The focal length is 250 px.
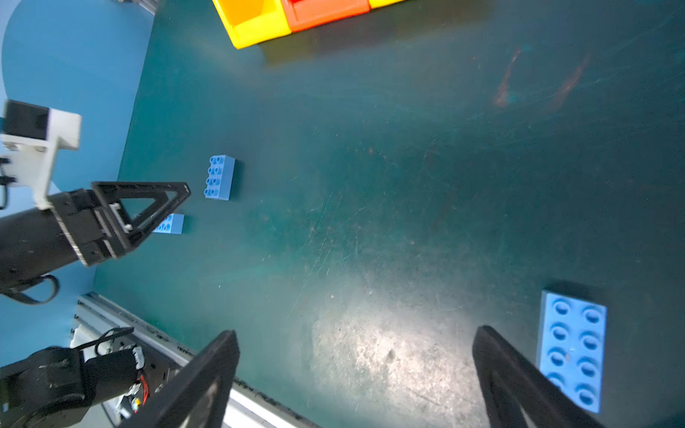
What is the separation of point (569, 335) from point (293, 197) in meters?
0.290

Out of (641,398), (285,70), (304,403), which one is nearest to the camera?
(641,398)

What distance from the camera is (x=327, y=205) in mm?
304

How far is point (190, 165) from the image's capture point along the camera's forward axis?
0.459 meters

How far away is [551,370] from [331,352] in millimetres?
192

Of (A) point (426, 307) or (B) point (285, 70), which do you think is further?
(B) point (285, 70)

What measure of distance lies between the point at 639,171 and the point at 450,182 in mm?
129

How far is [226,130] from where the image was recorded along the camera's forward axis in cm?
41.9

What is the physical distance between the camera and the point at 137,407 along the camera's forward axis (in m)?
0.415

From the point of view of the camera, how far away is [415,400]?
0.234m

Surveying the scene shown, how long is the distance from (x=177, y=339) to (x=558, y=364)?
48.0 centimetres

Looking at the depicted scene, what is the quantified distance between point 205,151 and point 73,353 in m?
0.322

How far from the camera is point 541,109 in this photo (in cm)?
21.1

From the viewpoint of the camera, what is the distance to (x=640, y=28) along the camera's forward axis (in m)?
0.185

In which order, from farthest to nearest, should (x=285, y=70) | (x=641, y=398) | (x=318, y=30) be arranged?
1. (x=285, y=70)
2. (x=318, y=30)
3. (x=641, y=398)

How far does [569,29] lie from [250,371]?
0.478 meters

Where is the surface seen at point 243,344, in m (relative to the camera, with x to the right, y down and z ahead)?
(-0.131, 0.161, 0.342)

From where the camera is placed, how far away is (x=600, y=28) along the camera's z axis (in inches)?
7.75

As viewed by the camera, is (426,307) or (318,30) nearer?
(426,307)

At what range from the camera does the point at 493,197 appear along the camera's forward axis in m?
0.221

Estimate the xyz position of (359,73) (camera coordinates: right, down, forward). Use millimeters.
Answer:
(22, -165, 306)

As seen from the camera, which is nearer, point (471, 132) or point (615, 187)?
point (615, 187)

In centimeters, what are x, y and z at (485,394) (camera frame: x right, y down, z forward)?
(4.9, 5.8, 8.8)
